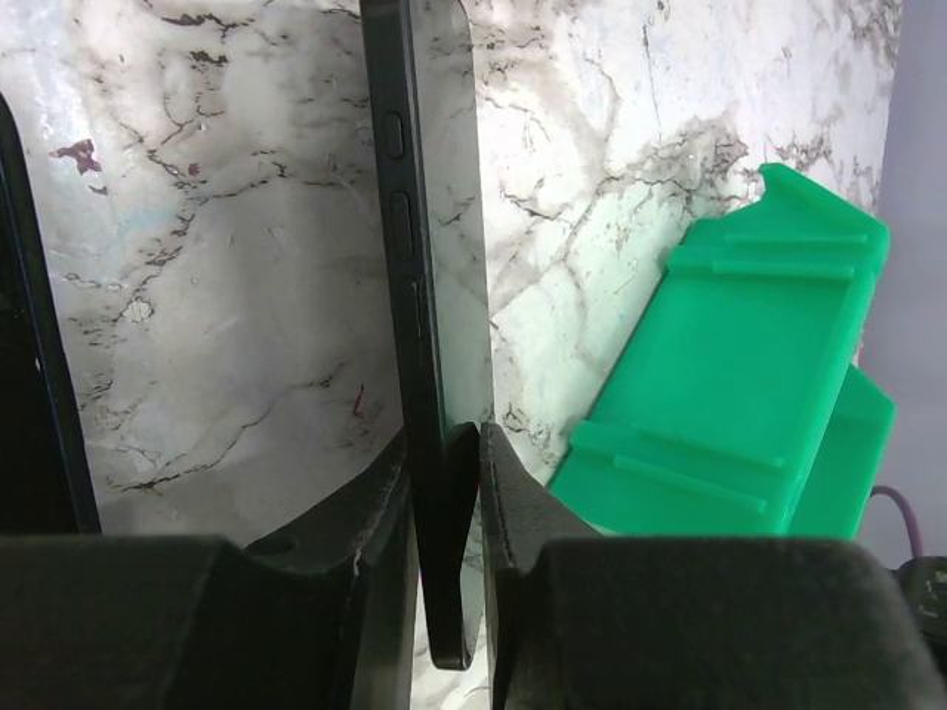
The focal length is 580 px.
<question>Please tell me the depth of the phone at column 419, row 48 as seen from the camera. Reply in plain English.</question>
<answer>Approximately 0.094 metres.</answer>
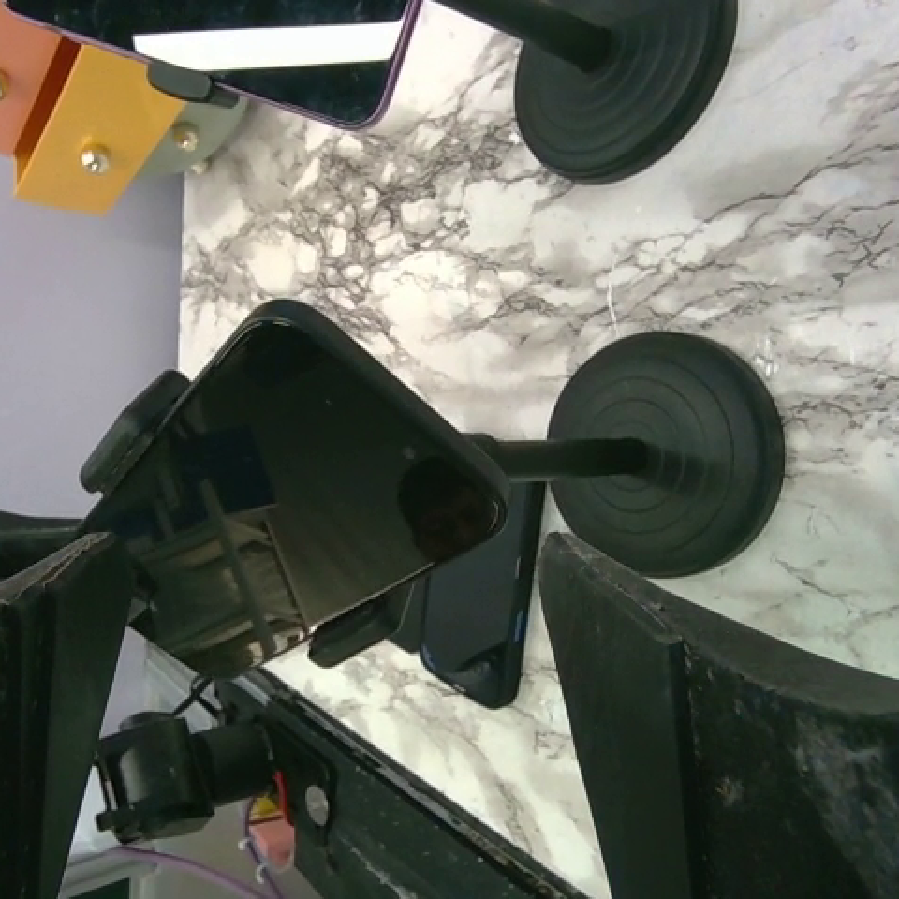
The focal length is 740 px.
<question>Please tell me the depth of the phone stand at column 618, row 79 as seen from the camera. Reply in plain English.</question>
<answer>Approximately 0.335 metres.</answer>
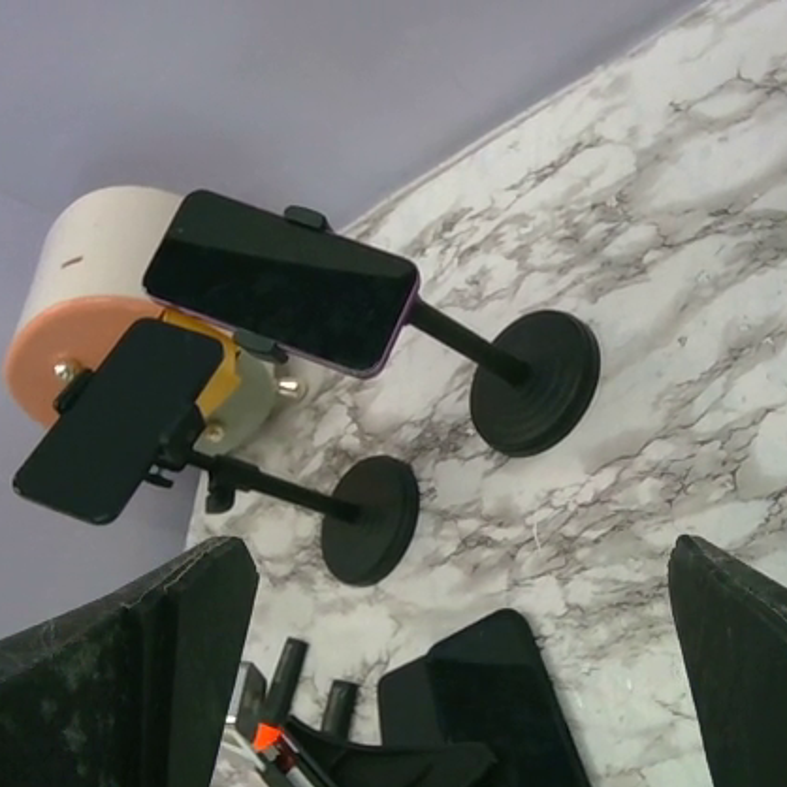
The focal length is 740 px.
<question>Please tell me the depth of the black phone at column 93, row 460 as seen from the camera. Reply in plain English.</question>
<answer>Approximately 0.449 metres.</answer>
